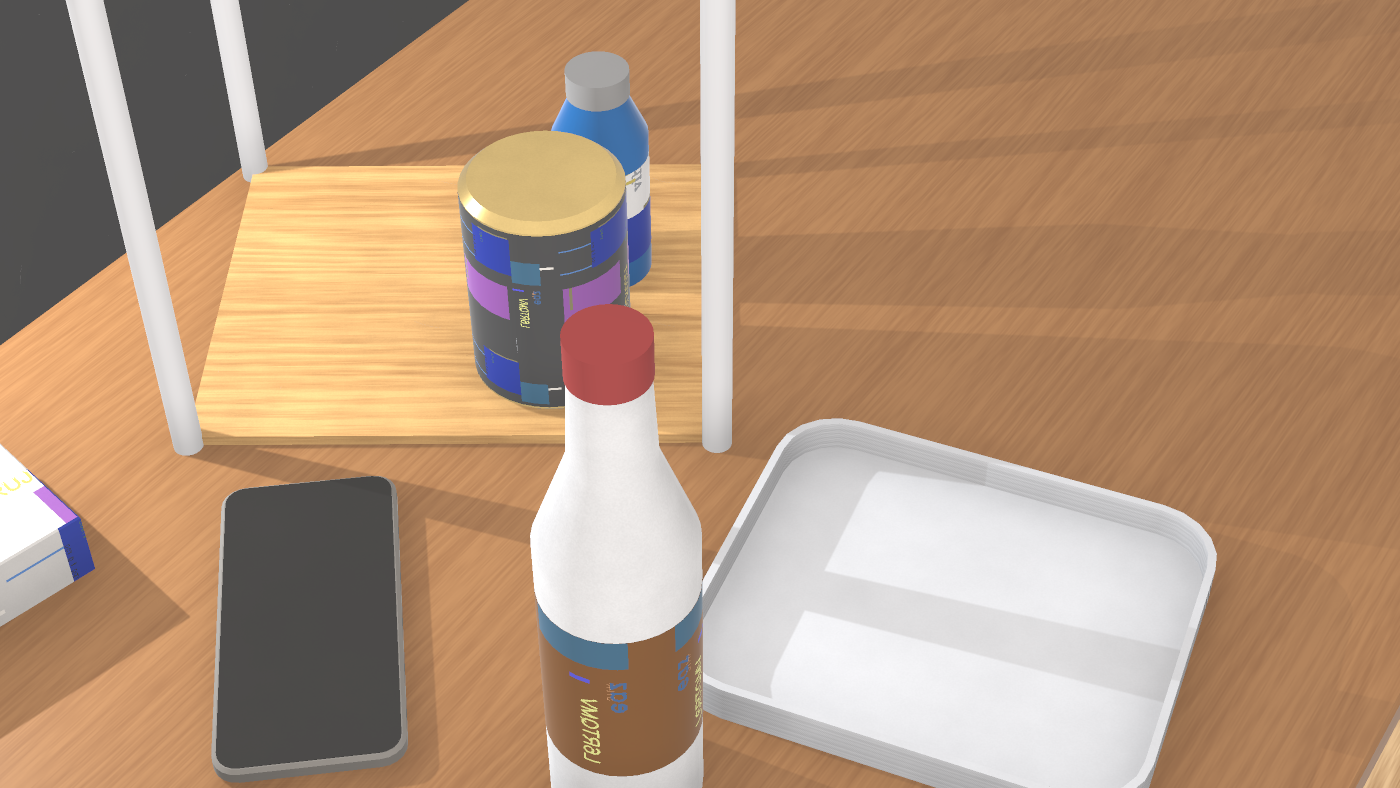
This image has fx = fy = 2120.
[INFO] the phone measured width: 7.7 centimetres
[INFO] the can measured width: 7.2 centimetres
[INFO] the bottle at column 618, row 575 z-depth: 71.6 centimetres
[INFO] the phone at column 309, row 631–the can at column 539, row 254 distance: 18.7 centimetres
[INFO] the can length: 12.6 centimetres
